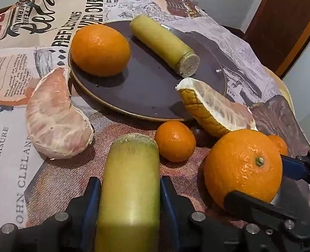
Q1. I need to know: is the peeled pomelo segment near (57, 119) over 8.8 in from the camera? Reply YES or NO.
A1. NO

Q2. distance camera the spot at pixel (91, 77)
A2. approximately 6.9 in

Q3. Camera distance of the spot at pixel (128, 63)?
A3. approximately 8.3 in

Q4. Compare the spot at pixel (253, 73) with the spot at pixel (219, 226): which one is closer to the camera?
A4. the spot at pixel (219, 226)

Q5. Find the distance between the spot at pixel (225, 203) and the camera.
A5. approximately 4.4 in

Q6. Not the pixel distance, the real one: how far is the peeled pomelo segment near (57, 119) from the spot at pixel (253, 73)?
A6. approximately 14.0 in

